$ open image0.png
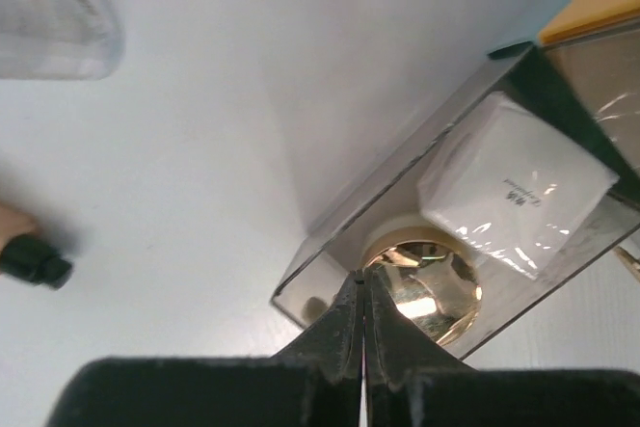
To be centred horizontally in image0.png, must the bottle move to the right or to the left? right
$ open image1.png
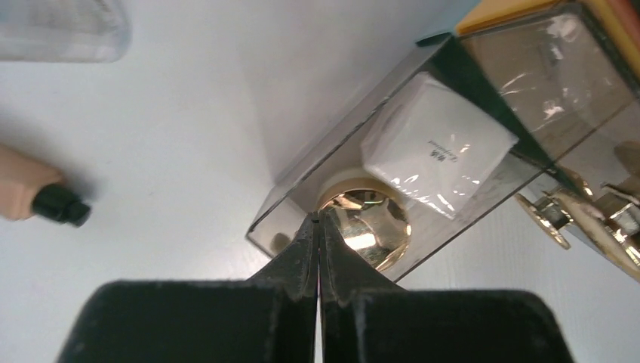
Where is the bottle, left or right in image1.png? left
